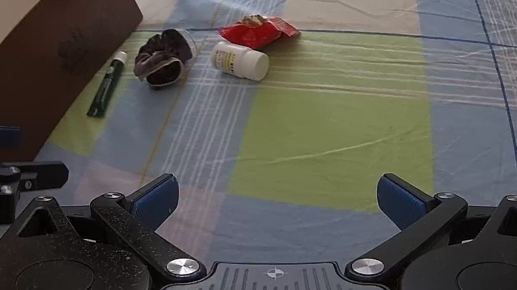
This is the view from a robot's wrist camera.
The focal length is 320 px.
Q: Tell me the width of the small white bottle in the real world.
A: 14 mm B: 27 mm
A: B
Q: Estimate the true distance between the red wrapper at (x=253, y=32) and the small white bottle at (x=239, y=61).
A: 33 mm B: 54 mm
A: A
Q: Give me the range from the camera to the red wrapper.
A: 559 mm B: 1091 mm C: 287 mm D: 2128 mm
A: C
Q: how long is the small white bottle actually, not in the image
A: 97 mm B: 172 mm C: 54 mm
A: C
